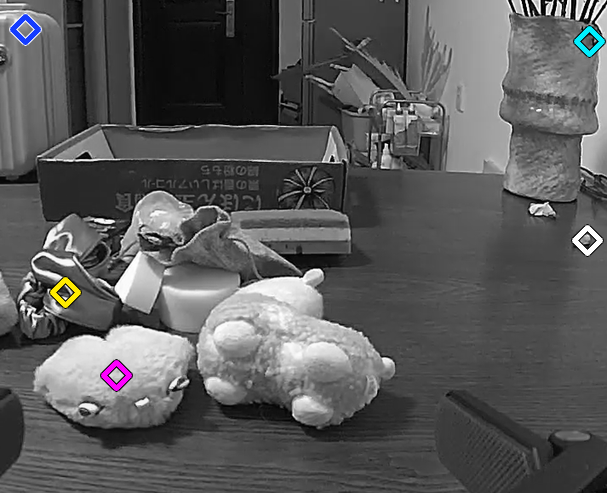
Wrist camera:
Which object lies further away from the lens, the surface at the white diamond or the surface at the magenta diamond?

Of the surface at the white diamond and the surface at the magenta diamond, the one farther from the camera is the surface at the white diamond.

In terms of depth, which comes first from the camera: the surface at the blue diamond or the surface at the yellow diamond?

Between the surface at the blue diamond and the surface at the yellow diamond, the one that comes first in depth is the surface at the yellow diamond.

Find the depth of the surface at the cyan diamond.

The surface at the cyan diamond lies at roughly 71.4 cm from the camera.

